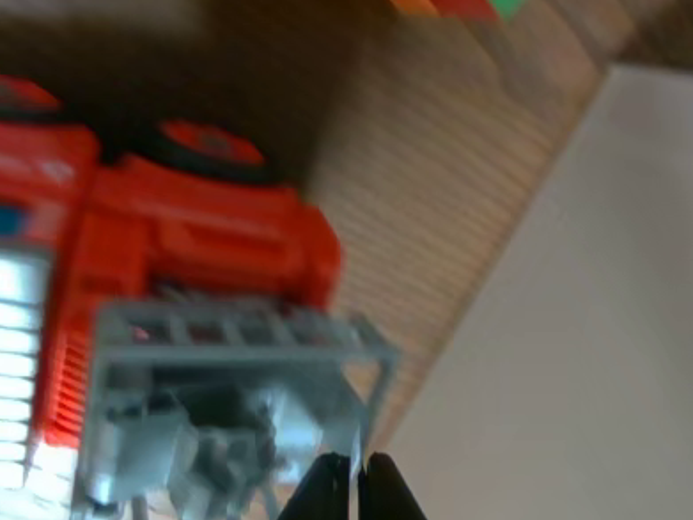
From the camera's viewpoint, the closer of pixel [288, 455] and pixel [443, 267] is pixel [288, 455].
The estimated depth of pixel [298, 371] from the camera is 90 mm.
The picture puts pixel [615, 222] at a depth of 141 mm.
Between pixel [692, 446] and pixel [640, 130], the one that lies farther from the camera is pixel [640, 130].
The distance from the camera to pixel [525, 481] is 136 mm.
